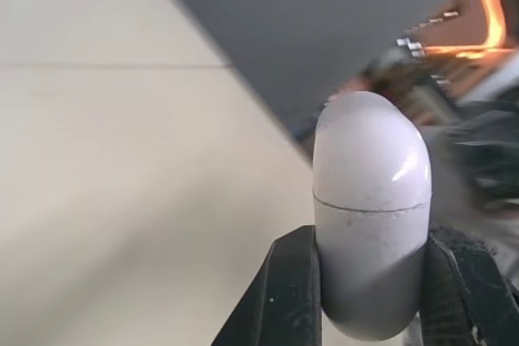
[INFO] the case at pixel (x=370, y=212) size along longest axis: 4.4 cm
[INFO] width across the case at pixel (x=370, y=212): 2.0 cm
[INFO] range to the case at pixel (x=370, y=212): 7.8 cm
